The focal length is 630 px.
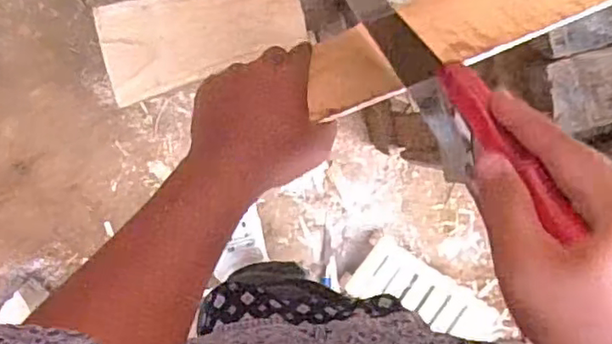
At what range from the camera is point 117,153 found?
119.0 cm

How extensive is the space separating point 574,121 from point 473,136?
0.274 metres

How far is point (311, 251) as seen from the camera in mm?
1270

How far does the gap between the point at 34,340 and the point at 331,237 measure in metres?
1.007

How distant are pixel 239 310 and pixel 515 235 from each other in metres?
0.254

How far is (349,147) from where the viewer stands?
4.104 ft

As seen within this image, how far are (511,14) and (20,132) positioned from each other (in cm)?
85.5

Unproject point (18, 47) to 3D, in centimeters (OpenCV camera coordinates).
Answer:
(-51.8, -22.5, 108.4)

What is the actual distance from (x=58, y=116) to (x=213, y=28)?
1.087 ft

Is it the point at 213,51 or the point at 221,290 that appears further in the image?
the point at 213,51

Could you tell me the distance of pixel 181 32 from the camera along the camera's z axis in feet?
3.397

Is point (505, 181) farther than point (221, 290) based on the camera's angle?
No

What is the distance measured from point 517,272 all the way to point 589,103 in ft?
1.128

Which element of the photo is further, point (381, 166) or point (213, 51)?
point (381, 166)

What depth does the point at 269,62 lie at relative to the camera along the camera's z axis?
0.508m

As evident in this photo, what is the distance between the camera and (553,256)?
30.6 cm

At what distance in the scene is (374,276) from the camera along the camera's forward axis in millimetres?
1254

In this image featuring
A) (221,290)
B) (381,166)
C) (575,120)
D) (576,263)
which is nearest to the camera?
(576,263)

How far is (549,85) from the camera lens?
599 millimetres

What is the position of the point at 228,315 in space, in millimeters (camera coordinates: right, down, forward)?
(-62, 114, 499)

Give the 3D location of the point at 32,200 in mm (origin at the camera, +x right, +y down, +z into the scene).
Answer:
(-518, 55, 1143)

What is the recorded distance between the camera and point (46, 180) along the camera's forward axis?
1.144 meters

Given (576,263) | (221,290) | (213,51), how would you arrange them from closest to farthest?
(576,263) → (221,290) → (213,51)
